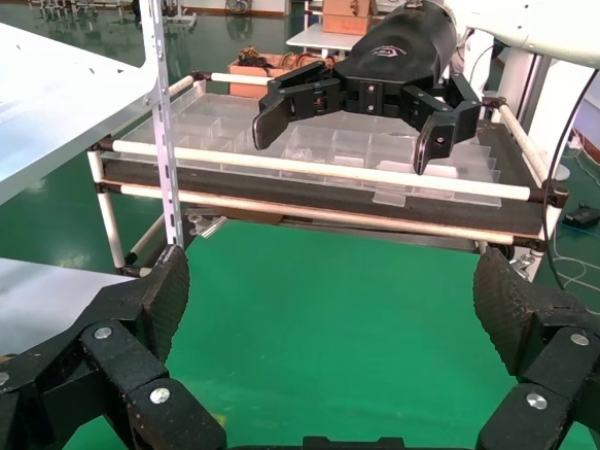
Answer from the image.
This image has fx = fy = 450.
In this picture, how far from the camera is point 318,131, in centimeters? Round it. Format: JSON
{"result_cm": 128}
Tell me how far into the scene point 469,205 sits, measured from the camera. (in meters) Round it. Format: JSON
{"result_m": 1.00}
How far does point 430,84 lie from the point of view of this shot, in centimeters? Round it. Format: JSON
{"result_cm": 34}
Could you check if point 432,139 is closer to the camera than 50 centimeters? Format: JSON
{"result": true}
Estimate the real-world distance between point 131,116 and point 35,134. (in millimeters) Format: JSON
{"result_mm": 144}
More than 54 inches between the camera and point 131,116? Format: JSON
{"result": false}
